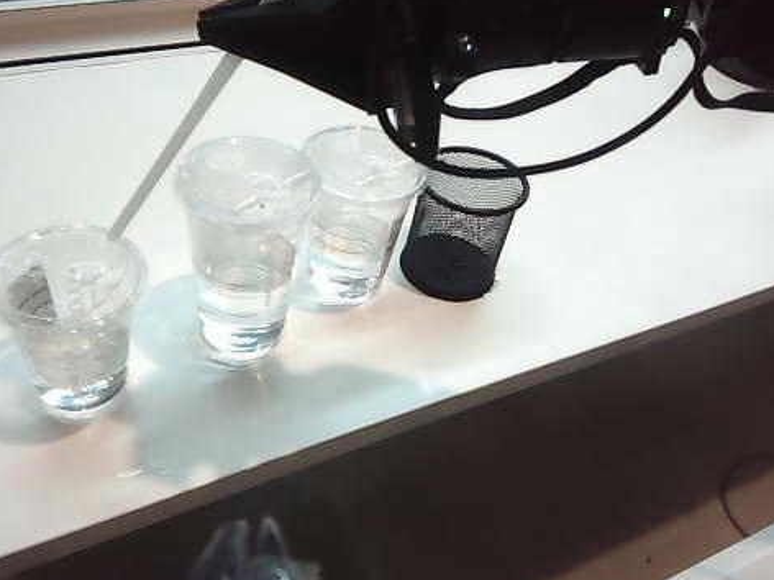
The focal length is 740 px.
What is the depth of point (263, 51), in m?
0.331
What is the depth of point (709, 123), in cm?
89.9
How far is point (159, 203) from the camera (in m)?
0.684
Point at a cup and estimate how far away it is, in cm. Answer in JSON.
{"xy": [64, 285], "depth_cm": 46.2}
